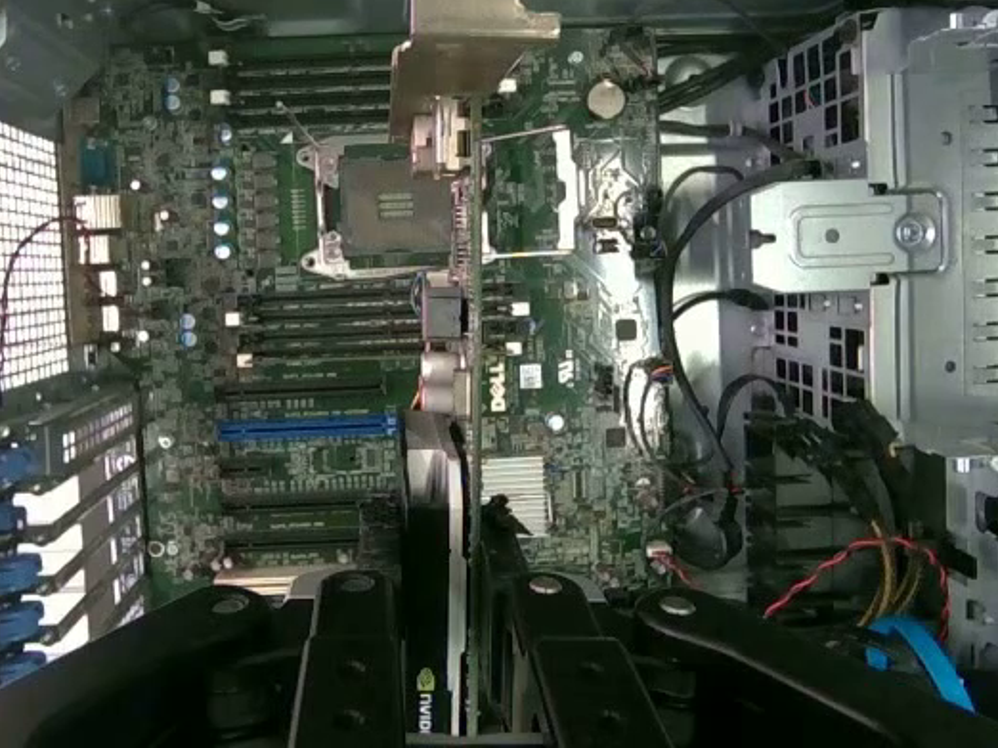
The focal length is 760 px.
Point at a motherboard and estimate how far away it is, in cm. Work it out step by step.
Location: (266, 240)
Edge pixels: (74, 324), (651, 300)
Size in pixels = sqrt((651 - 74)^2 + (324 - 300)^2) = 577 px
Real size ≈ 30.1 cm
Depth = focal length * real size / size in pixels = 760 * 30.1 / 577 = 39.6 cm
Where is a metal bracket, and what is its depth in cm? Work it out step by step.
Location: (823, 236)
Edge pixels: (753, 239), (944, 230)
Size in pixels = sqrt((944 - 753)^2 + (239 - 230)^2) = 191 px
Real size ≈ 8.4 cm
Depth = focal length * real size / size in pixels = 760 * 8.4 / 191 = 33.4 cm
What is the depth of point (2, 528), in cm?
28.8
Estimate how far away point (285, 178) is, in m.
0.400
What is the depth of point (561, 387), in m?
0.405
